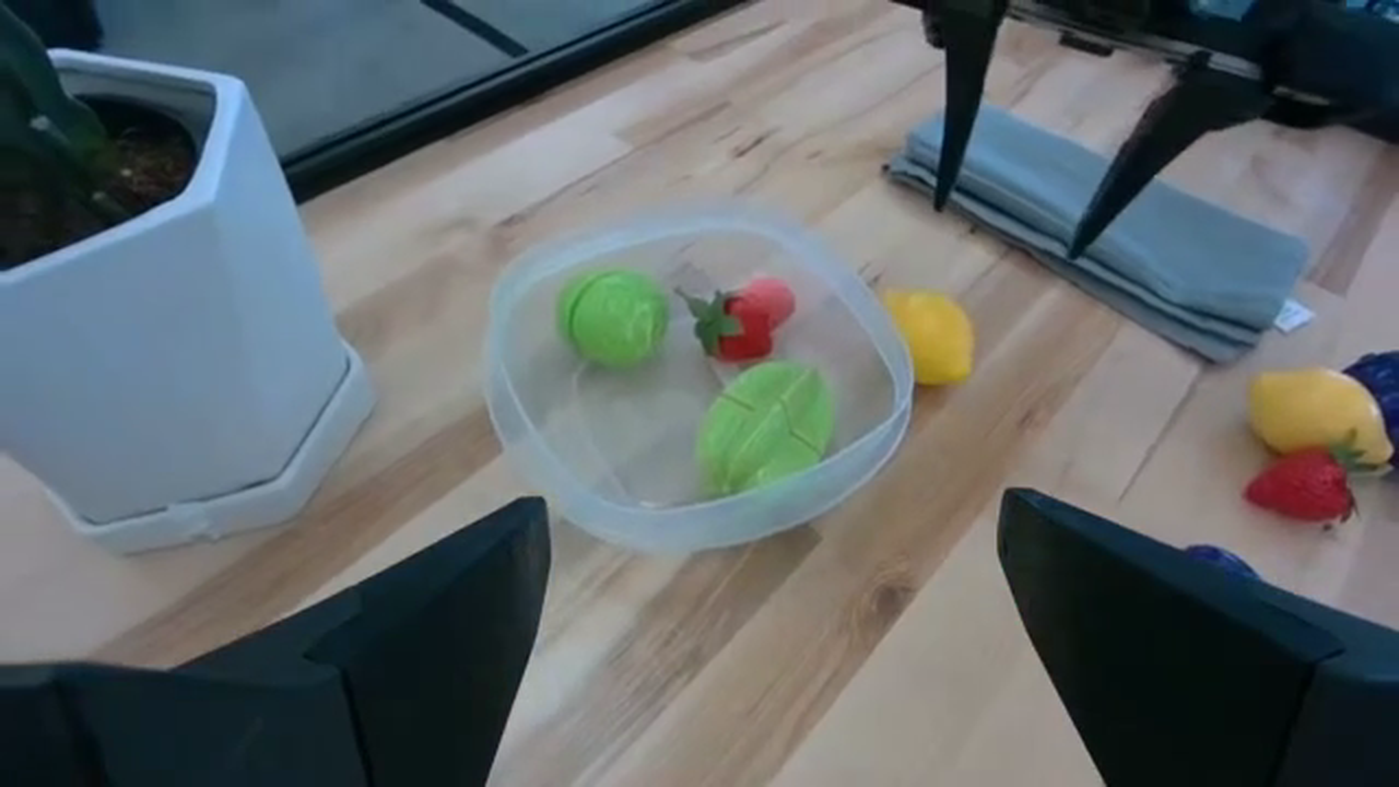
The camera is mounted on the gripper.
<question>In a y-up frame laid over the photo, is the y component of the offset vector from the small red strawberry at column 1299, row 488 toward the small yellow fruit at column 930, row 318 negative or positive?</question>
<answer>positive</answer>
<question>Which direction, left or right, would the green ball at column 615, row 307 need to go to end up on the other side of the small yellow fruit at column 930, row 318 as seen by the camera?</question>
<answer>right</answer>
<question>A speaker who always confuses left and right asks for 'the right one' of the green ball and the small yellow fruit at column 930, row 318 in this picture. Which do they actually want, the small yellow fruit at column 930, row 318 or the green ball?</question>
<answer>the green ball</answer>
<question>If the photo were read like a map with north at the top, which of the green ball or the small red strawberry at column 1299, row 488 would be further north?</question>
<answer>the green ball</answer>
